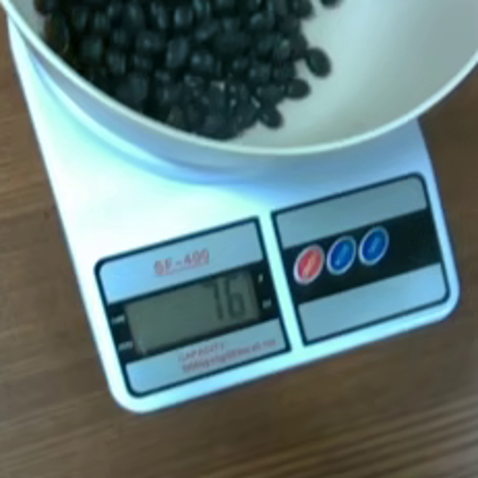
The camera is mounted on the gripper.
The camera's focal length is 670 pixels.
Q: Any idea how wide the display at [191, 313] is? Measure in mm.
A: approximately 21 mm
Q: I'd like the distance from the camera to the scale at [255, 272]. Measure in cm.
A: approximately 26.6 cm
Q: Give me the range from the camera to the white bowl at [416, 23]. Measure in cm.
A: approximately 22.8 cm
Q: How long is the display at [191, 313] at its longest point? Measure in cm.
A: approximately 5.0 cm
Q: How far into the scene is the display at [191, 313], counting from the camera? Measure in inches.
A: approximately 10.3 in
